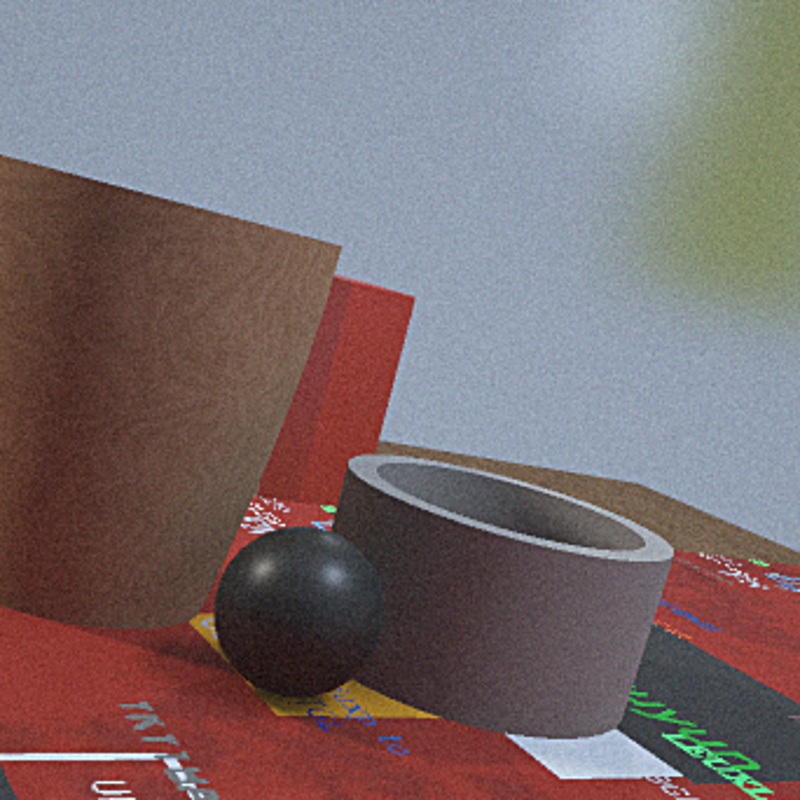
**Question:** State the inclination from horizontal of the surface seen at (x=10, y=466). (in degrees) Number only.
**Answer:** 81

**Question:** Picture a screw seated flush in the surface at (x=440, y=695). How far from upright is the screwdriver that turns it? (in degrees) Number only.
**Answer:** 90

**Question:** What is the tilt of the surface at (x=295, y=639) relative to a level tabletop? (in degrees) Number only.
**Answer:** 89

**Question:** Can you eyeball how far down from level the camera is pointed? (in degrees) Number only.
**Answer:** 6

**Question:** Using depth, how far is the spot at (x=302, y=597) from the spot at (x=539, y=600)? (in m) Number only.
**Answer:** 0.06

